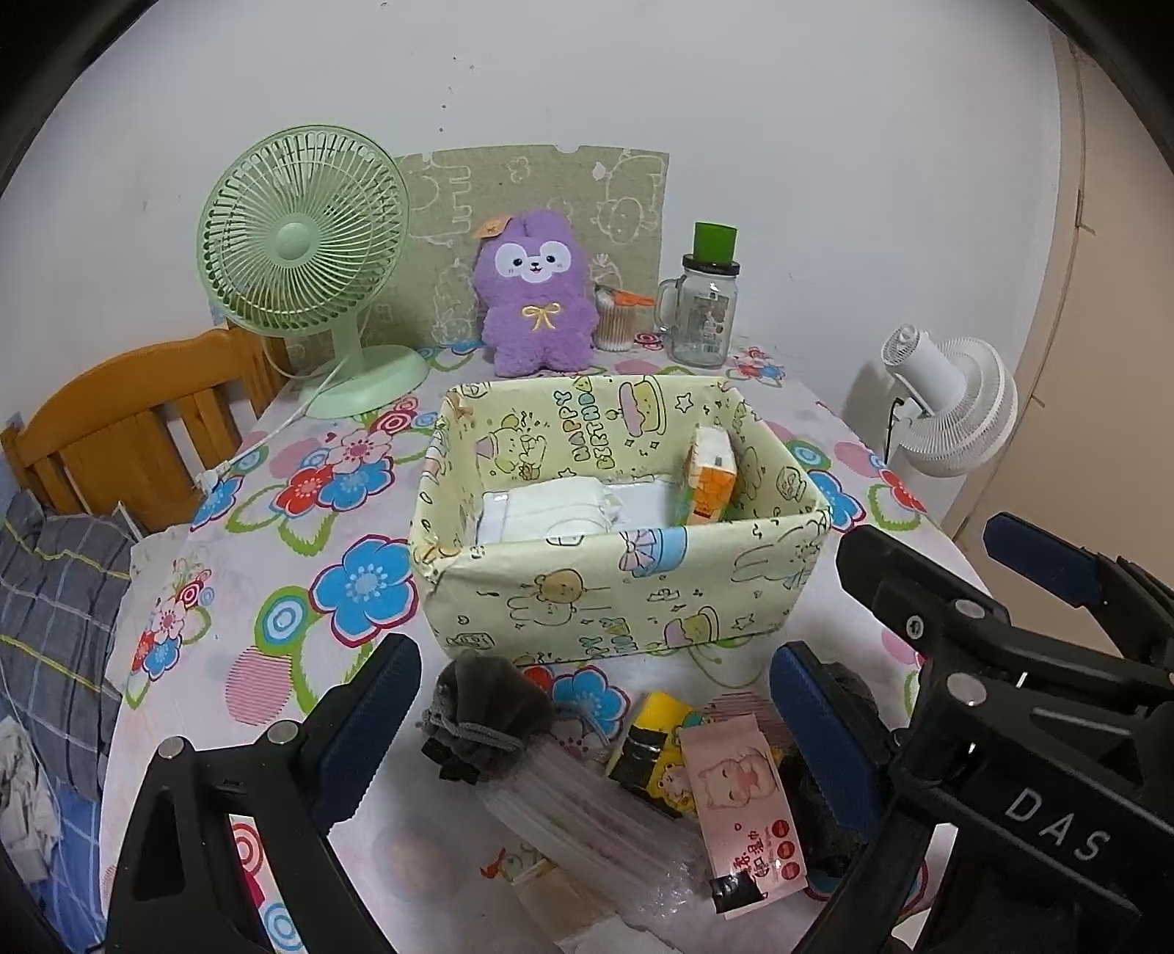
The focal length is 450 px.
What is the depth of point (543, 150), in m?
0.440
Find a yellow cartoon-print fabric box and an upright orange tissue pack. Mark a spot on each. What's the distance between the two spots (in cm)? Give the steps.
Yellow cartoon-print fabric box: pixel (617, 595), depth ≈ 19.4 cm
Upright orange tissue pack: pixel (710, 478), depth ≈ 25.1 cm
Difference in the image plane ≈ 7.9 cm
Depth difference = 25.1 − 19.4 = 5.7 cm
Distance = √(difference in the image plane² + depth difference²) = √(7.9² + 5.7²) = 9.7 cm
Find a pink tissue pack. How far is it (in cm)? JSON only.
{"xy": [745, 800], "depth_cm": 15.6}
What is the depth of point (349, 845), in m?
0.152
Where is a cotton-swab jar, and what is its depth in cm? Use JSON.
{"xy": [613, 316], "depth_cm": 54.3}
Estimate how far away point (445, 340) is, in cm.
59.3
